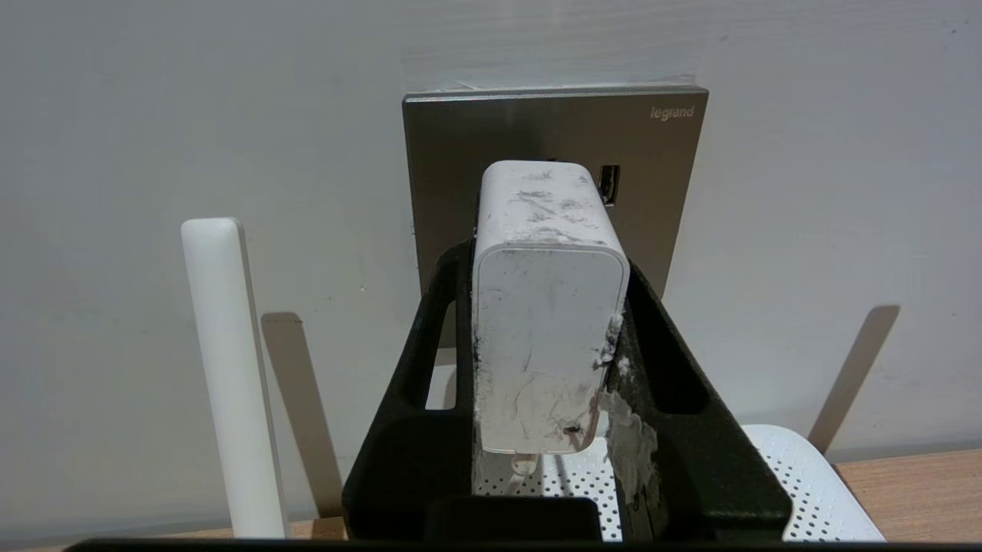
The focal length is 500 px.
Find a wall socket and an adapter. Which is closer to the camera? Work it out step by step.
Wall socket: pixel (498, 131), depth: about 14.6 cm
Adapter: pixel (546, 307), depth: about 10.2 cm
Depths: 10.2 < 14.6
Closer to the camera: adapter
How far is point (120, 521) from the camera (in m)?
0.230
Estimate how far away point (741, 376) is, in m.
0.223
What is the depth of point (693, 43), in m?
0.146
